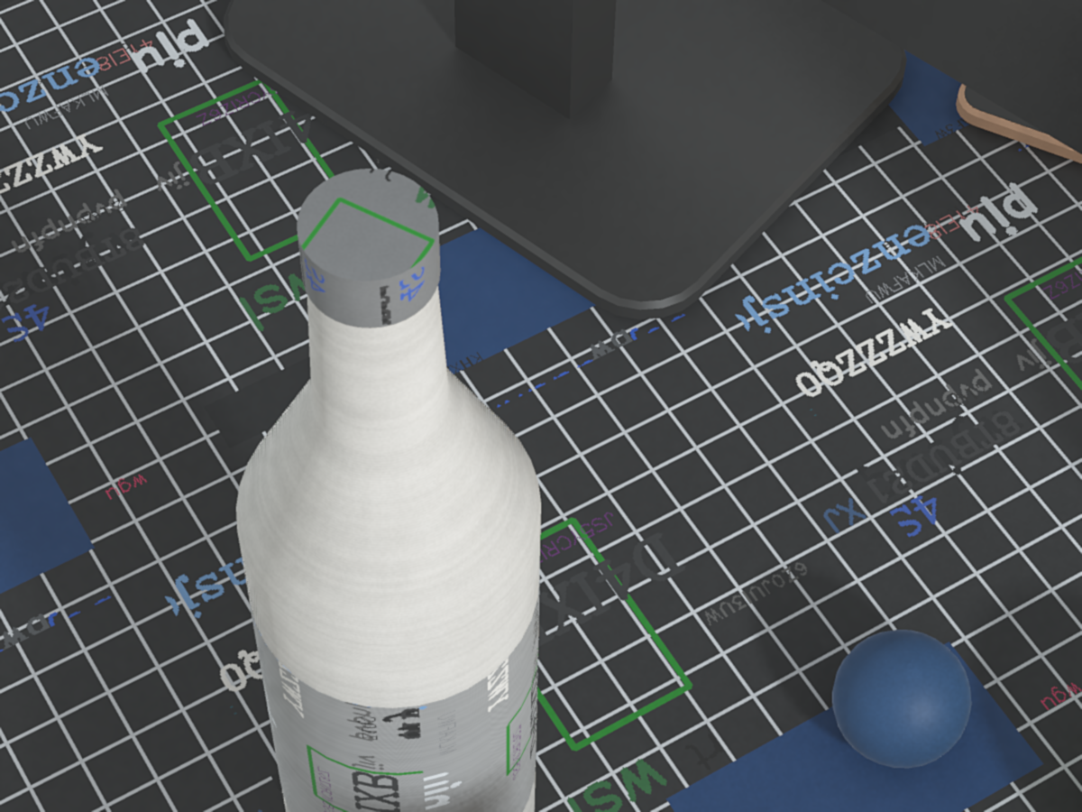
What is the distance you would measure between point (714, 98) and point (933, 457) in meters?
0.166

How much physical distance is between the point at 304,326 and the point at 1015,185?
0.869ft

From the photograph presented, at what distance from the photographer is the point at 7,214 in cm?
91.8

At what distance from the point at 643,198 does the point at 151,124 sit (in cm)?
18.6

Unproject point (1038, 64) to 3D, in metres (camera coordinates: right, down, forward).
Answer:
(0.153, -0.105, 0.784)

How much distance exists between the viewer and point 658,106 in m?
0.936

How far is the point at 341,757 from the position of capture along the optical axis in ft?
2.213

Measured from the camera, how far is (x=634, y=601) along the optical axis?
0.833 meters

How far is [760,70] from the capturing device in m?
0.947

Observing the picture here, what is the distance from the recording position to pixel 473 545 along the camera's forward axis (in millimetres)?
609

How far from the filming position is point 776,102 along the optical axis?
0.938 m

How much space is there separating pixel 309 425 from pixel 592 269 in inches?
12.44

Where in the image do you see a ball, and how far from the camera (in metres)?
(902, 698), 0.770 metres

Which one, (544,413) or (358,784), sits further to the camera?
(544,413)

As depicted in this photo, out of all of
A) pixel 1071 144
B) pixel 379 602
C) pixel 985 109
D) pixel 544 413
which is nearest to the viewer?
pixel 379 602

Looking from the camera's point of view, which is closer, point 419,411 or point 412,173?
point 419,411

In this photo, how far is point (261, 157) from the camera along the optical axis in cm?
93.4

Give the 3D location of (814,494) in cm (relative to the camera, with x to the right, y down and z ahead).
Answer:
(9.2, 3.0, 85.7)
